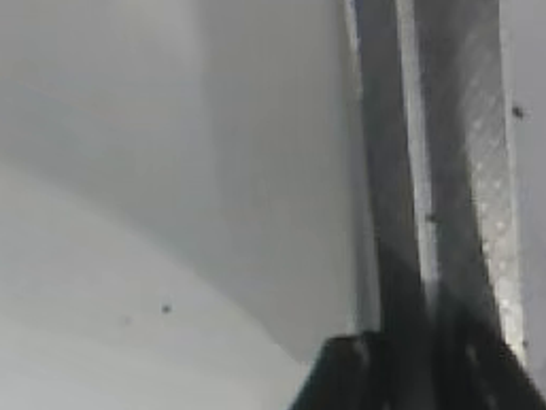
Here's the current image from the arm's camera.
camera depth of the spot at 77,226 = 141 millimeters
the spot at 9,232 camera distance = 141 millimeters
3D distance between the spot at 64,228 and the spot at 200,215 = 17 millimeters
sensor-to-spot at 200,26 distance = 130 millimeters
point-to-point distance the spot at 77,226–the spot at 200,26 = 31 millimeters
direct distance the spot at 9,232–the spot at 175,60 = 32 millimeters
